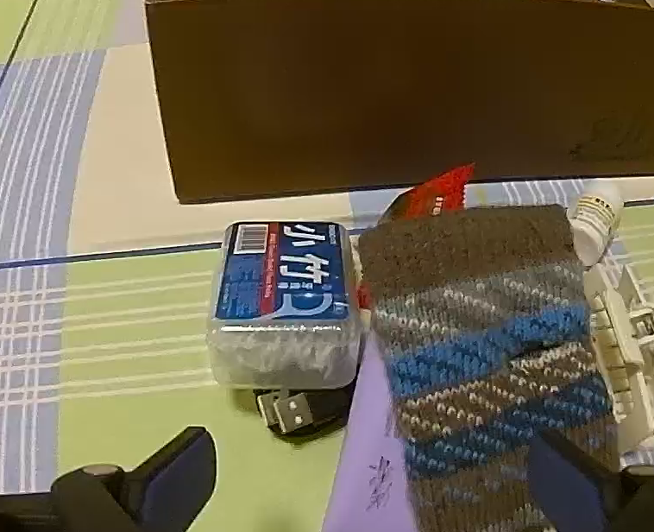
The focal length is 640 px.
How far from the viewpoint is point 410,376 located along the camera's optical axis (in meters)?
0.211

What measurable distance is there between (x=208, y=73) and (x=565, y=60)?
16.3 centimetres

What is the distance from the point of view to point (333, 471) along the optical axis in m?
0.251

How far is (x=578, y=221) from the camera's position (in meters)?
0.306

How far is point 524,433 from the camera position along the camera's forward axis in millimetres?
222

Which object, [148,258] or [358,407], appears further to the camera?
[148,258]

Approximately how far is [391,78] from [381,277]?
0.105m

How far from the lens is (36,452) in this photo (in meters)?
0.248

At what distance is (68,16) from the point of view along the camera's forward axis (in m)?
0.425

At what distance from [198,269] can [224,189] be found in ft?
0.147

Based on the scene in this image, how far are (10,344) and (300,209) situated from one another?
0.524ft

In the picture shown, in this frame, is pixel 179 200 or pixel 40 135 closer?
pixel 179 200

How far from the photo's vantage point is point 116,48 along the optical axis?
40.2 centimetres

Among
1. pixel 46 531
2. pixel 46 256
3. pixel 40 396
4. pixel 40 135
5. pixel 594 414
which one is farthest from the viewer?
pixel 40 135

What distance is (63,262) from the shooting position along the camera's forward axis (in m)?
0.305

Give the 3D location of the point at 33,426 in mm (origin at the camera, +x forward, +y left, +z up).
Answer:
(255, 129, -69)

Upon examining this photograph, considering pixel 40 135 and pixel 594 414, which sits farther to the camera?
pixel 40 135

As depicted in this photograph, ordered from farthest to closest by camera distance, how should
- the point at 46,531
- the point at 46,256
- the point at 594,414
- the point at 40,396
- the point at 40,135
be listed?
the point at 40,135
the point at 46,256
the point at 40,396
the point at 594,414
the point at 46,531

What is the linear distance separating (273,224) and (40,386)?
129mm

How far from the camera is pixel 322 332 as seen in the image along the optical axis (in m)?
0.232

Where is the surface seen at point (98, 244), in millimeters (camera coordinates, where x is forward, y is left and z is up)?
(312, 116, 11)

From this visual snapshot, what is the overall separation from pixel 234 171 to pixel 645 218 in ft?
0.764

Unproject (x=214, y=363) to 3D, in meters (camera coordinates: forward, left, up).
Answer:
(0.236, 0.042, -0.036)
